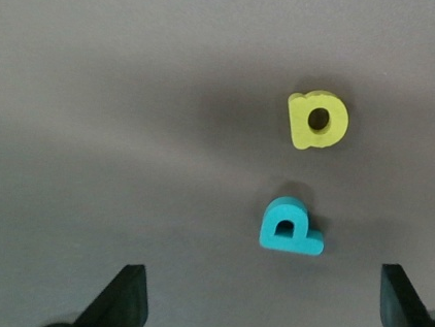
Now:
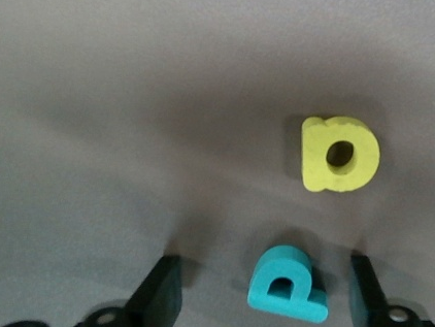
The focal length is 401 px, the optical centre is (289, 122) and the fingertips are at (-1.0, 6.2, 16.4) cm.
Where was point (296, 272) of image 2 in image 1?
[295, 215]
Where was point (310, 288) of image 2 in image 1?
[308, 227]
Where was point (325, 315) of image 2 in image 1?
[321, 248]
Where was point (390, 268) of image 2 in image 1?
[368, 207]
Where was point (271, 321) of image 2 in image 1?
[279, 257]
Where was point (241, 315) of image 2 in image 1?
[256, 255]
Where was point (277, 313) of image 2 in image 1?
[283, 249]
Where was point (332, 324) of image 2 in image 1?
[327, 255]
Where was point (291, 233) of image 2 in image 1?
[288, 185]
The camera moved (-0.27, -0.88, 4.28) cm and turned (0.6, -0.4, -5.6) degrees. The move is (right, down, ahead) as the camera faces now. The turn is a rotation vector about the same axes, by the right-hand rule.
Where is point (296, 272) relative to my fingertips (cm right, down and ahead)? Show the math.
Match in image 1: (295, 215)
Lens distortion: small
Without the rotation = (295, 215) rotated by (-0.6, 0.4, 5.6) degrees = (288, 220)
Shift in y = 220 - 272 = -52 px
Pixels from centre = 220 - 122 = 98 px
Depth = (focal length * move down - pixels from centre * move ahead) / shift = (401 * (-0.88) - 98 * 4.28) / (-52) = (-352.88 - 419.44) / (-52) = -772.32 / (-52) = 14.9 cm
Right of the camera = (x - centre x) * depth / focal length = (296 - 289) * 14.9 / 401 = 0.3 cm
Down from the camera = (y - centre y) * depth / focal length = (272 - 122) * 14.9 / 401 = 5.6 cm
From the fingertips = (right, down, depth) - fingertips = (0.3, 5.6, 14.9) - (-1.0, 6.2, 16.4) = (1.3, -0.6, -1.5) cm
Between the fingers? yes
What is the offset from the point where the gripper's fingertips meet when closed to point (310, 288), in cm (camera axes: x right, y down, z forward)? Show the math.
Match in image 1: (308, 227)
Lens distortion: small
Without the rotation = (308, 227) rotated by (-0.6, 0.4, 5.6) degrees = (300, 233)
Shift in y = 233 - 288 = -55 px
Pixels from centre = 233 - 122 = 111 px
Depth = (focal length * move down - pixels from centre * move ahead) / shift = (401 * (-0.88) - 111 * 4.28) / (-55) = (-352.88 - 475.08) / (-55) = -827.96 / (-55) = 15.1 cm
Right of the camera = (x - centre x) * depth / focal length = (310 - 289) * 15.1 / 401 = 0.8 cm
Down from the camera = (y - centre y) * depth / focal length = (288 - 122) * 15.1 / 401 = 6.3 cm
From the fingertips = (right, down, depth) - fingertips = (0.8, 6.3, 15.1) - (-1.0, 6.2, 16.4) = (1.8, 0.1, -1.3) cm
Between the fingers? yes
